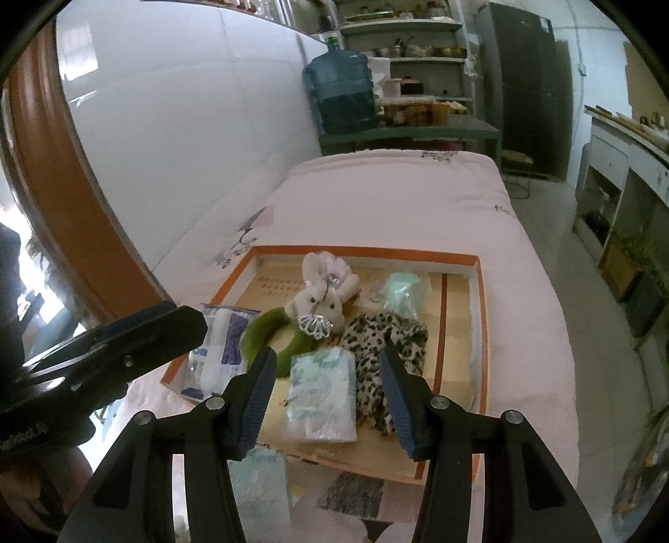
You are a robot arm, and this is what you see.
camera depth of the leopard-print cloth at [387, 334]	21.8 centimetres.
depth of the white plush rabbit at [320, 301]	23.2 centimetres.
camera-to-tissue pack at [322, 393] distance	18.2 centimetres.
point [281, 134] distance from viewpoint	69.2 centimetres.
dist point [142, 209] to point [208, 423]	36.4 centimetres.
point [208, 423] vs point [369, 225] nearer camera	Point [208, 423].
depth of point [142, 209]	29.3 centimetres.
